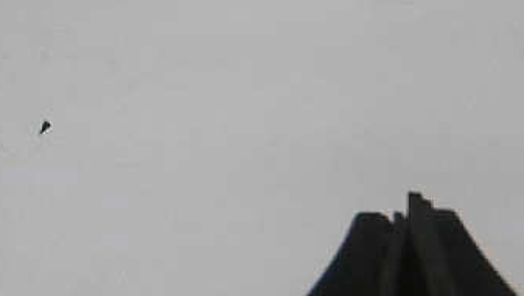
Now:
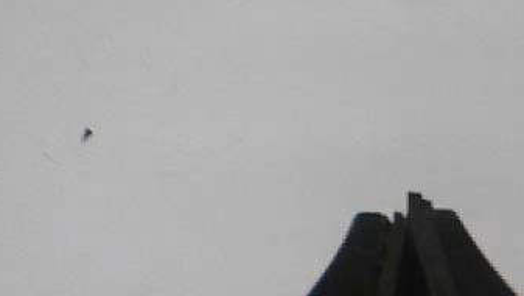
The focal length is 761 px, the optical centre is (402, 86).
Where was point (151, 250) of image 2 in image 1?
[110, 240]
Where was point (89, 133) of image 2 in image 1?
[48, 125]
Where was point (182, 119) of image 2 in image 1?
[145, 112]
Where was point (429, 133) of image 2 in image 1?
[389, 129]
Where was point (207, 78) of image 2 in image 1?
[171, 72]
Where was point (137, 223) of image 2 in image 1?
[97, 214]
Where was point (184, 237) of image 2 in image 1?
[143, 228]
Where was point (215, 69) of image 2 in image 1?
[179, 63]
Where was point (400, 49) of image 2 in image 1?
[363, 46]
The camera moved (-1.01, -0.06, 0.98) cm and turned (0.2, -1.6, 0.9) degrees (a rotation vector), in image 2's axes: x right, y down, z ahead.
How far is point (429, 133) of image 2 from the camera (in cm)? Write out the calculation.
In image 1: (389, 129)
Lens distortion: small
With the camera's turn undone = (389, 129) rotated by (-0.2, 1.6, -0.9) degrees = (411, 132)
Parallax in x = 411 - 429 = -18 px
Pixels from centre = 411 - 402 = 9 px
Depth = (focal length * move right - pixels from centre * move ahead) / parallax = (761 * (-1.01) - 9 * 0.98) / (-18) = (-768.61 - 8.82) / (-18) = -777.43 / (-18) = 43.2 cm
